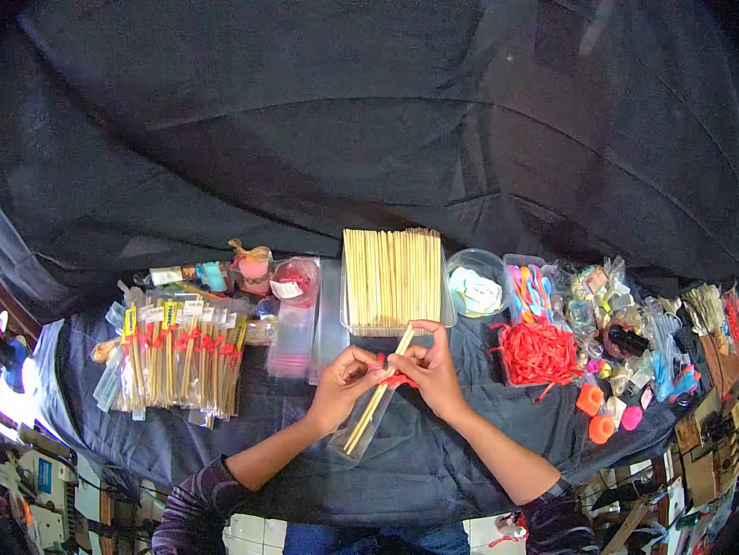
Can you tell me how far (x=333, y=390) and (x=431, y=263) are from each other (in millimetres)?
306

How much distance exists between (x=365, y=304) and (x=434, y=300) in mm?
128

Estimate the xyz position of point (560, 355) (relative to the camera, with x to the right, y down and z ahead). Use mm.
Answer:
(348, 140, 420)

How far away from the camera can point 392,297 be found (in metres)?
0.516

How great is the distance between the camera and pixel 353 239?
21.03 inches

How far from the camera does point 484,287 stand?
537 mm

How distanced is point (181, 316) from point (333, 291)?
0.985 ft

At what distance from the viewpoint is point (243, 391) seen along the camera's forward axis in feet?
1.339

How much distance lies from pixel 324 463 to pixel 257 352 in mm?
220

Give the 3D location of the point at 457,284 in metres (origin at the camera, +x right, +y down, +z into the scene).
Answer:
(0.172, 0.012, 0.538)

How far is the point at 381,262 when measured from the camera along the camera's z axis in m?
0.532

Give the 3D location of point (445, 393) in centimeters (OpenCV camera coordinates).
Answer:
(9.5, 14.5, 32.6)

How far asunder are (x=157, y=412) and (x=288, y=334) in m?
0.294

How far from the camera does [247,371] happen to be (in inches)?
16.82

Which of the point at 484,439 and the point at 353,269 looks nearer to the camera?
the point at 484,439

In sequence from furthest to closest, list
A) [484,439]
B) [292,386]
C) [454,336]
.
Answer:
[454,336] > [292,386] > [484,439]

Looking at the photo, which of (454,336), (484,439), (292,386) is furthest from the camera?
(454,336)

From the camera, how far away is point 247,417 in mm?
381

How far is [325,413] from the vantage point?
1.048 ft

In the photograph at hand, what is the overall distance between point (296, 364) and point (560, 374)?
1.486ft

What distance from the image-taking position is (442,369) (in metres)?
0.342
